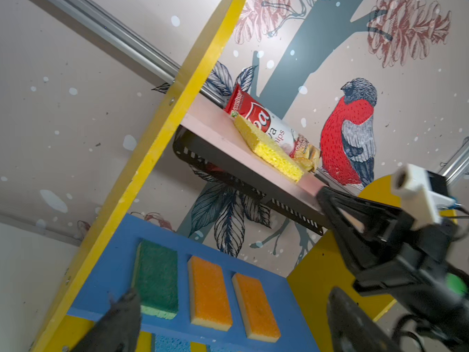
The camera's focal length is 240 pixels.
Operator: If the image were flipped so that up becomes down, which side of the green sponge @ (155,269) would the yellow sponge @ (260,143) be on, right or left?
Robot: right
Operator: If you cut out the yellow sponge @ (260,143) and the green sponge @ (155,269) and pasted them in a row keeping their left-to-right order, which would be leftmost, the yellow sponge @ (260,143) or the green sponge @ (155,269)?
Robot: the green sponge
